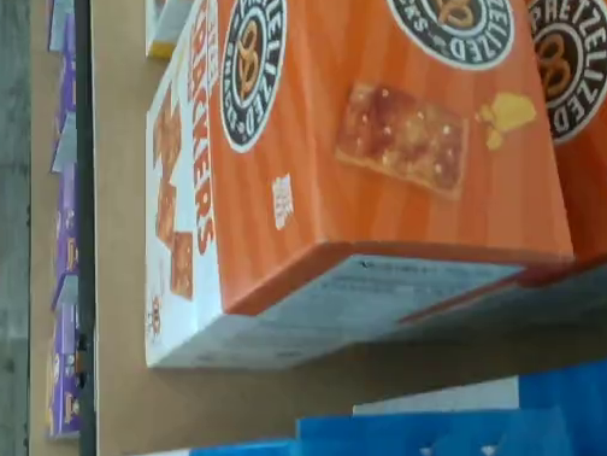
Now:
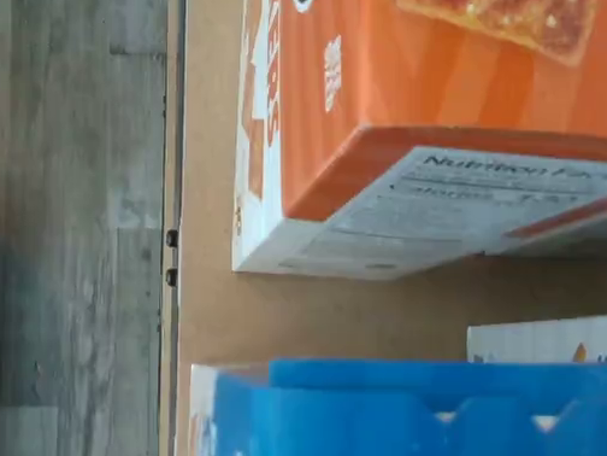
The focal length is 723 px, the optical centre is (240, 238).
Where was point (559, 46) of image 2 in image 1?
[445, 185]
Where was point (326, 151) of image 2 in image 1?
[280, 258]
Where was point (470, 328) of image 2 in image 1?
[355, 406]
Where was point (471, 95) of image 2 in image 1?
[391, 219]
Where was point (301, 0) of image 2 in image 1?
[239, 143]
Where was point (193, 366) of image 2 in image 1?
out of view
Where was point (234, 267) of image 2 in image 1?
[149, 364]
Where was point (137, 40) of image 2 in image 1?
out of view
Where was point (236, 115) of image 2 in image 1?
[145, 226]
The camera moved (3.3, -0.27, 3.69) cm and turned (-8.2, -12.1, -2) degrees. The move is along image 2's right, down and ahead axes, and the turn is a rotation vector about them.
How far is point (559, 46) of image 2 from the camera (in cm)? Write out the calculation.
In image 1: (445, 185)
Lens distortion: small
Corrected for the turn = (445, 185) rotated by (8.2, 12.1, 2) degrees = (634, 80)
Shift in x = 634 − 559 = 75 px
Pixels from centre = 634 − 240 = 394 px
Depth = (focal length × move right − pixels from centre × move ahead) ÷ shift = (723 × 3.3 − 394 × 3.69) ÷ 75 = (2385.9 − 1453.86) ÷ 75 = 932.04 ÷ 75 = 12.4 cm
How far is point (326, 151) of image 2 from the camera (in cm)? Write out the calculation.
In image 1: (280, 258)
Lens distortion: small
Corrected for the turn = (280, 258) rotated by (8.2, 12.1, 2) degrees = (439, 157)
Shift in x = 439 − 326 = 113 px
Pixels from centre = 439 − 240 = 199 px
Depth = (focal length × move right − pixels from centre × move ahead) ÷ shift = (723 × 3.3 − 199 × 3.69) ÷ 113 = (2385.9 − 734.31) ÷ 113 = 1651.59 ÷ 113 = 14.6 cm
